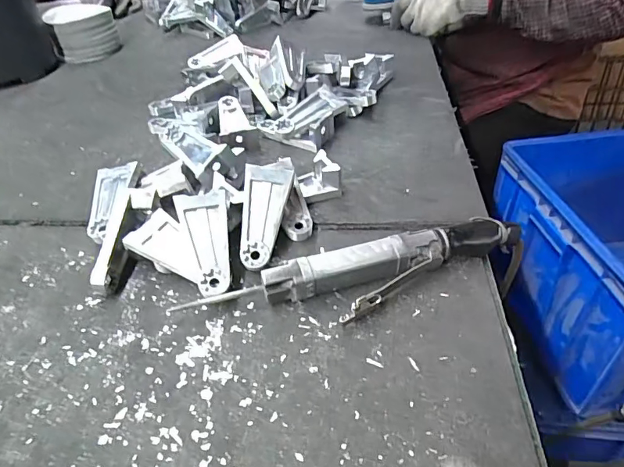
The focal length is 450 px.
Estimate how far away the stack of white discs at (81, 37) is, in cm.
85.3
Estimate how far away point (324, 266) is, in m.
0.34
